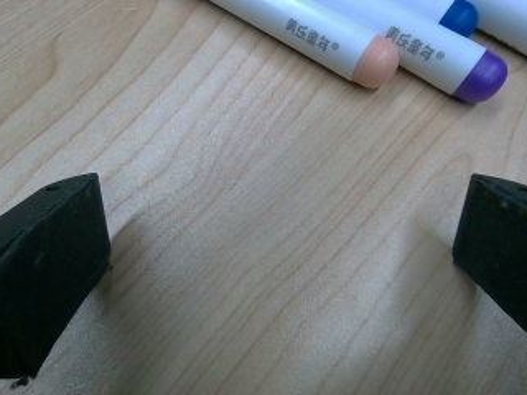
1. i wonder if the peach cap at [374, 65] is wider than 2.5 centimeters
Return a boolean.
False
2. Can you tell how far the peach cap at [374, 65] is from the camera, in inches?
4.1
